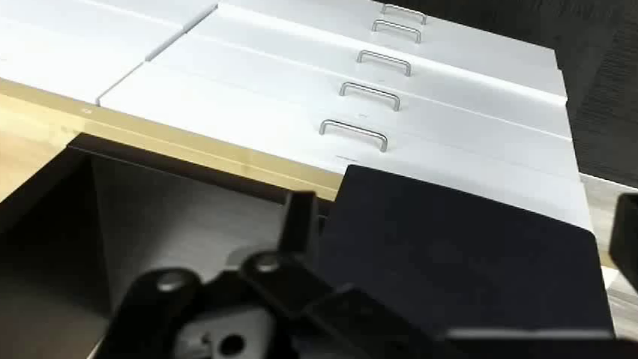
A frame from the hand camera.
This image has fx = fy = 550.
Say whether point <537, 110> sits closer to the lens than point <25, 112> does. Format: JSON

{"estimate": false}

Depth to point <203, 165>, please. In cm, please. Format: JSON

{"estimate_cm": 83.5}

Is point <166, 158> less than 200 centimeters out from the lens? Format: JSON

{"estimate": true}

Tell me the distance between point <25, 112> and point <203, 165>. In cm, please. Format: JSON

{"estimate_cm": 27.8}

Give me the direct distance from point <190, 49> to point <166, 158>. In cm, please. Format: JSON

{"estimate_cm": 28.9}

